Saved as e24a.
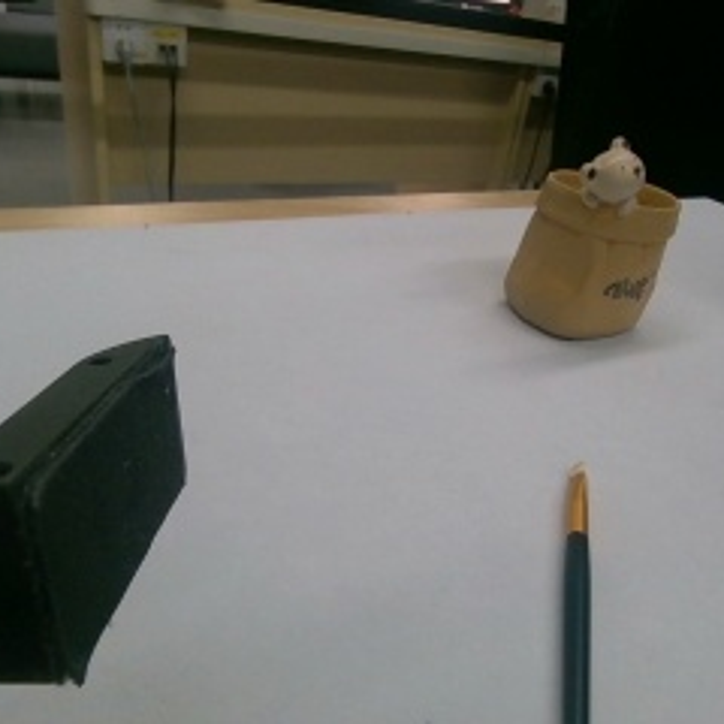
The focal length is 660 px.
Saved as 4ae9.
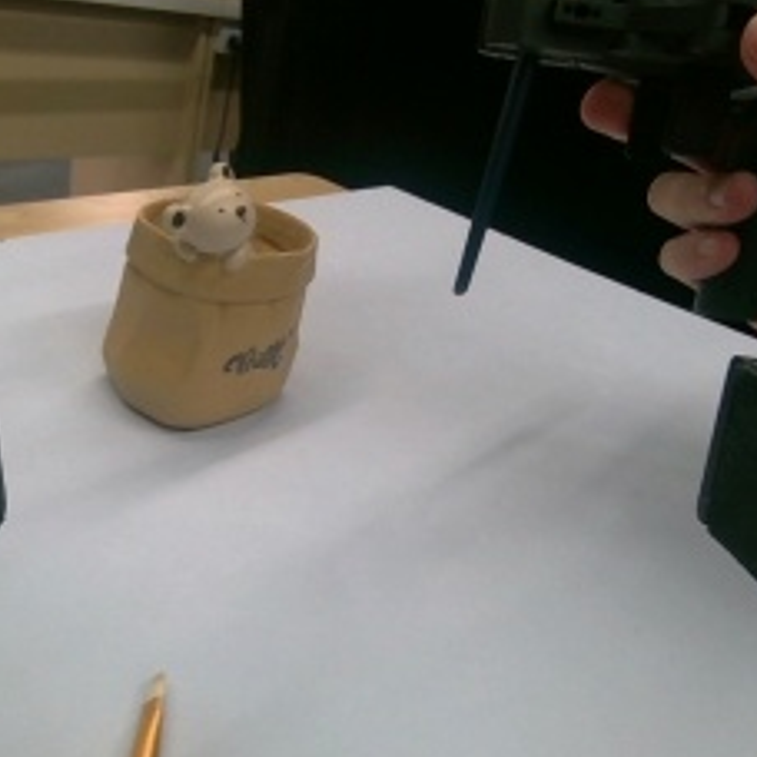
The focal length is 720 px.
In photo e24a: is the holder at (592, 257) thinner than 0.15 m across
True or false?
true

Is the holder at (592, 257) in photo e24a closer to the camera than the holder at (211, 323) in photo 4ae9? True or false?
false

